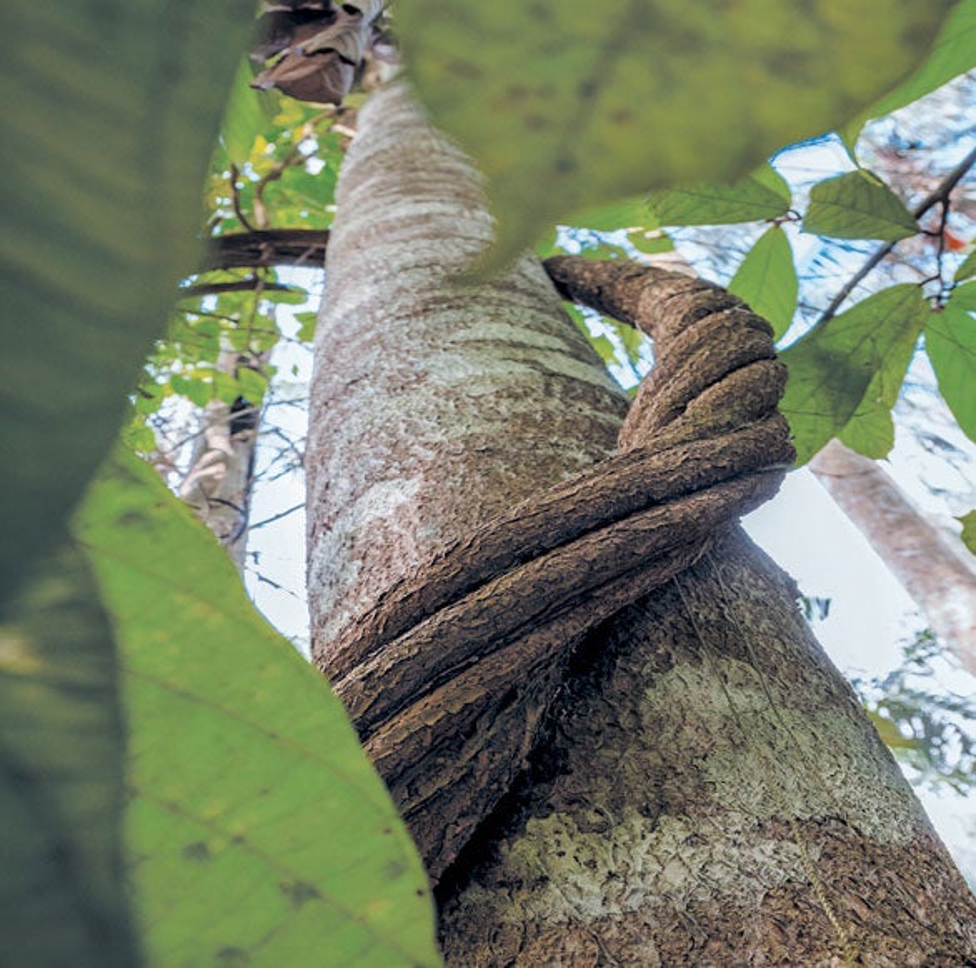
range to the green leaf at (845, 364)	1.067m
